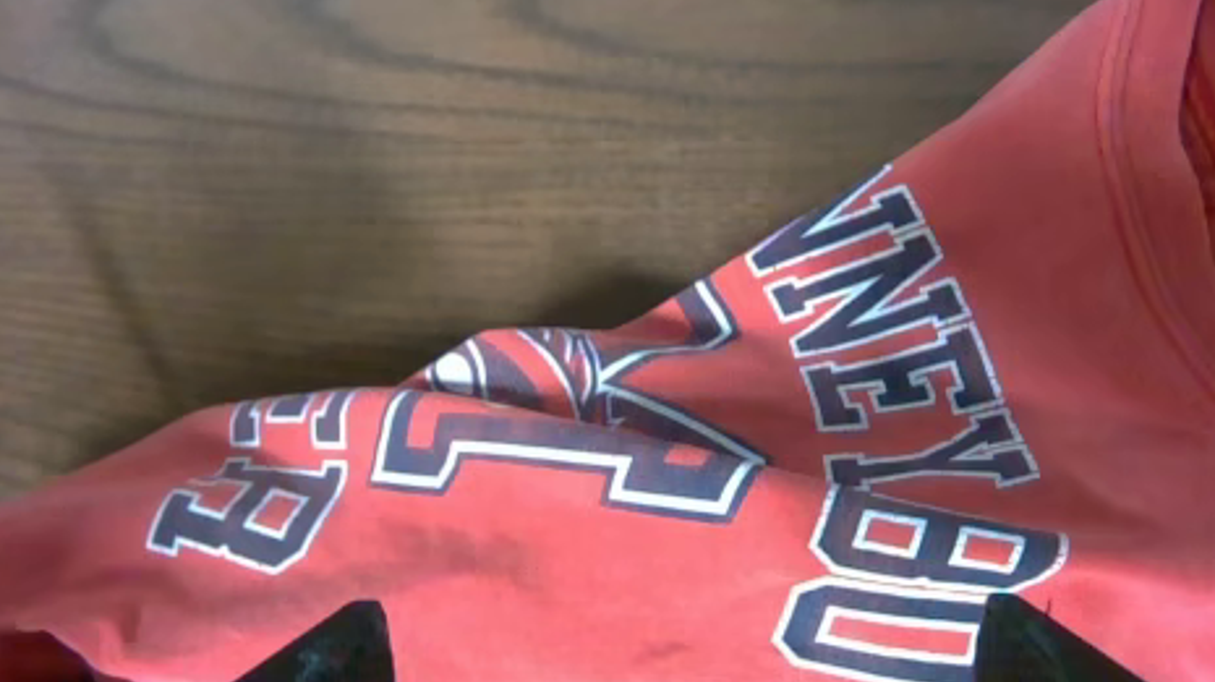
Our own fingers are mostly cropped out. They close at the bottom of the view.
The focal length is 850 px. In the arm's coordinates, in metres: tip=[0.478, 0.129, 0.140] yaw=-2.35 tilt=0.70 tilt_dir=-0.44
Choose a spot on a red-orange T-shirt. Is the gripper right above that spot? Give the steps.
Red-orange T-shirt: at (1030, 382)
Spot straight below the gripper: (794, 611)
Offset right in the picture ≈ 0.053 m
Offset up in the picture ≈ 0.050 m
Picture right, in the arm's axes = (cos(yaw), sin(yaw)) = (cos(-2.35), sin(-2.35)) = (-0.703, -0.711)
Picture up, in the arm's axes = (-sin(yaw), cos(yaw)) = (0.711, -0.703)
Move = offset right · picture right + offset up · picture up = 0.053 · (-0.703, -0.711) + 0.050 · (0.711, -0.703) = (-0.002, -0.073) m
Target = tip + move = (0.478, 0.129) + (-0.002, -0.073) = (0.476, 0.056) m
Distance to move = √((-0.002)² + (-0.073)²) = 0.073 m
Lined up (within 0.02 m)? 0.073 ≥ 0.02, so no
